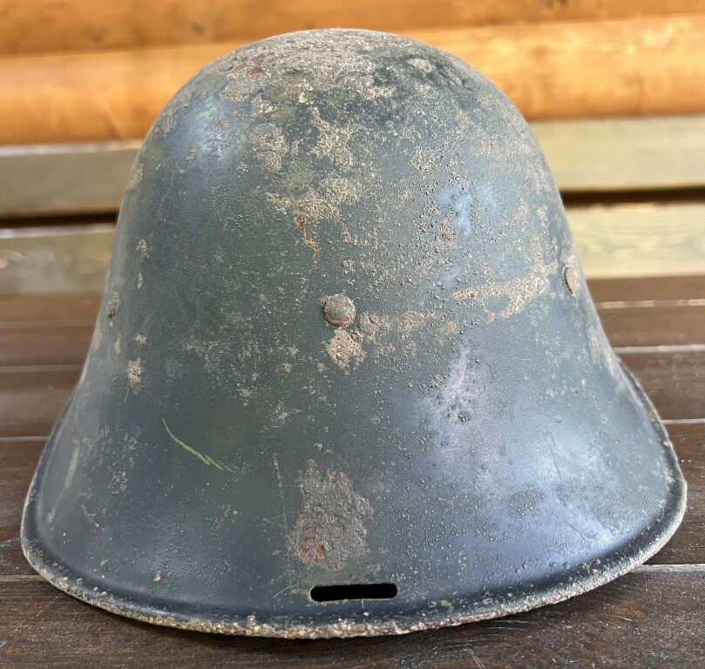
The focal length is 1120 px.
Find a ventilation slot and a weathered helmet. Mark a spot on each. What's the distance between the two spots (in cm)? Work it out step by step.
Ventilation slot: pixel (354, 591), depth ≈ 35.6 cm
Weathered helmet: pixel (346, 365), depth ≈ 35.9 cm
Offset across the image ≈ 7.2 cm
Depth offset = 35.9 − 35.6 = 0.3 cm
Total distance = √(offset across the image² + depth offset²) = √(7.2² + 0.3²) = 7.2 cm
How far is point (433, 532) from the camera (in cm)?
35.6
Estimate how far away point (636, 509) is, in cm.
38.5
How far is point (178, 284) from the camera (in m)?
0.37
